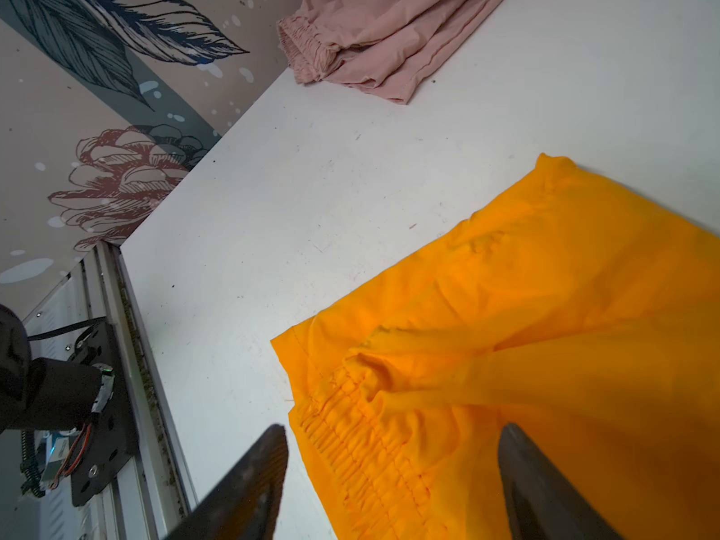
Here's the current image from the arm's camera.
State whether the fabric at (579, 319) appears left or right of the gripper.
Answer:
Right!
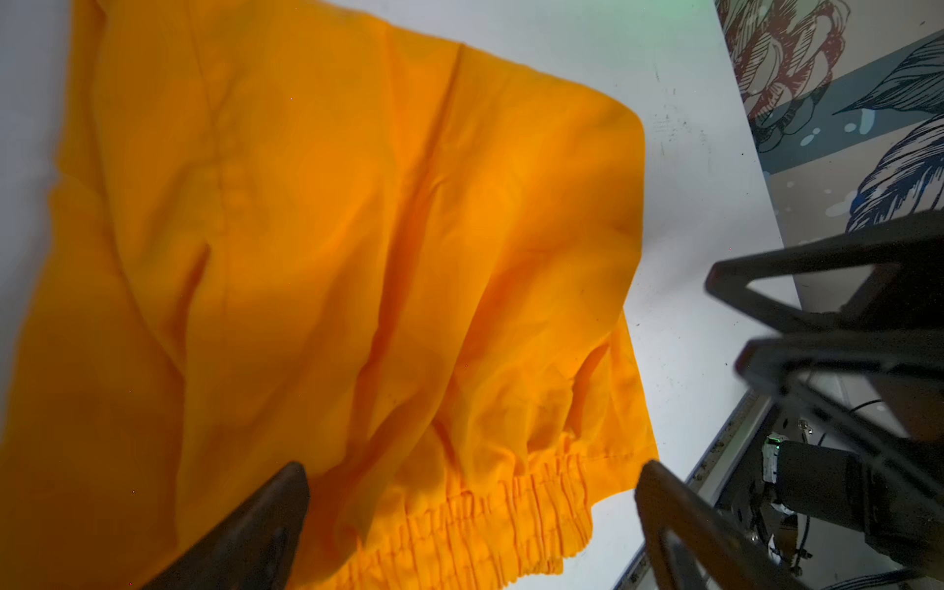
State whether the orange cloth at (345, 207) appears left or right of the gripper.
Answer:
Left!
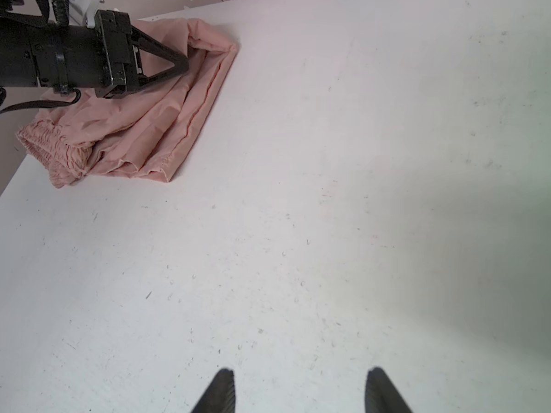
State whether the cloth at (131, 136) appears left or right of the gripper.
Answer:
Left!
